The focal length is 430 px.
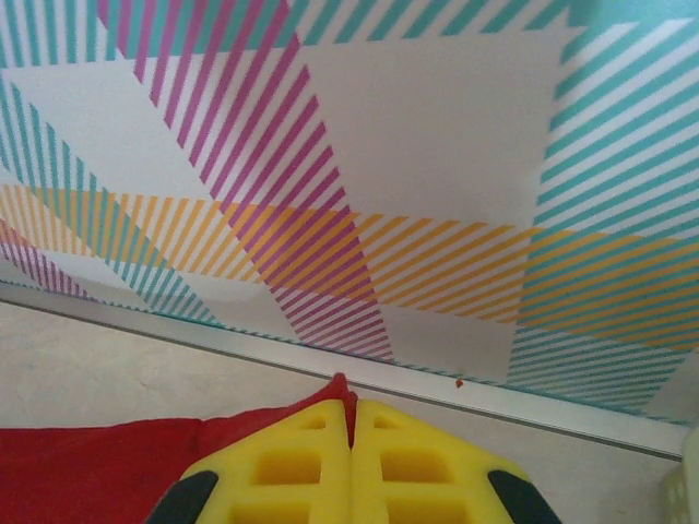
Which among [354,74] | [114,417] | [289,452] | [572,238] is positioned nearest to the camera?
[289,452]

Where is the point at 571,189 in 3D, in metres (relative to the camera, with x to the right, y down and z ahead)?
(0.090, -0.029, 0.168)

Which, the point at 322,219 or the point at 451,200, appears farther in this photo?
the point at 322,219

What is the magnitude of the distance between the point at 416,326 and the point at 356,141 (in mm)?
156

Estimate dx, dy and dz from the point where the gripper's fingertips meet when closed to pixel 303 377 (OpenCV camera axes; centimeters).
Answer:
(-3.6, 5.9, 26.1)

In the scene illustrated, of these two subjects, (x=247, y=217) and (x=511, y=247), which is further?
(x=247, y=217)

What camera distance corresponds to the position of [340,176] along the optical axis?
0.203 metres

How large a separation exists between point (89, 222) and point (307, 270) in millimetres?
184

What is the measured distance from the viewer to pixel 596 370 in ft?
0.880

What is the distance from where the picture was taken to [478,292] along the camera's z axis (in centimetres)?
24.2

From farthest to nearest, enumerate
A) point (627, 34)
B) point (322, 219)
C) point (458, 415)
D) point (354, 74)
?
point (458, 415), point (322, 219), point (354, 74), point (627, 34)

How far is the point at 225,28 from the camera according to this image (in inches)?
6.26

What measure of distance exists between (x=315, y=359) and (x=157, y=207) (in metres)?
0.179

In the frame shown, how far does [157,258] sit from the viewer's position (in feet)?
1.123

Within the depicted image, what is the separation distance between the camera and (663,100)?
132 millimetres

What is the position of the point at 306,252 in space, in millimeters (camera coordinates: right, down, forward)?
(-24, -7, 267)

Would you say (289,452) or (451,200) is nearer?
(289,452)

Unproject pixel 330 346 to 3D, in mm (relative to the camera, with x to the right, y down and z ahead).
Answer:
(-12, 72, 372)

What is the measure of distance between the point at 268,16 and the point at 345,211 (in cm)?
9.8

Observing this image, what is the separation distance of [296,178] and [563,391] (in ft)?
0.789

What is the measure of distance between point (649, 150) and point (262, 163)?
0.527 ft

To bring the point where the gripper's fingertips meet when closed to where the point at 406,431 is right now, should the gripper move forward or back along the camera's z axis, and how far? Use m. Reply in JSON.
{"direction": "back", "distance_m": 0.017}

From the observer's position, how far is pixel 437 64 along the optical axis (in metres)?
0.145

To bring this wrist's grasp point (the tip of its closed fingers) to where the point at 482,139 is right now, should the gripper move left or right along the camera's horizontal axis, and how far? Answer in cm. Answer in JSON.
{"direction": "right", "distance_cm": 5.1}

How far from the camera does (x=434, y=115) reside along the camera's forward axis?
0.161 m

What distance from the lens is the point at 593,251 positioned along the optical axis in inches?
7.51

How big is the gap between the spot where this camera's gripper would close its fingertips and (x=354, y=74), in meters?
0.123
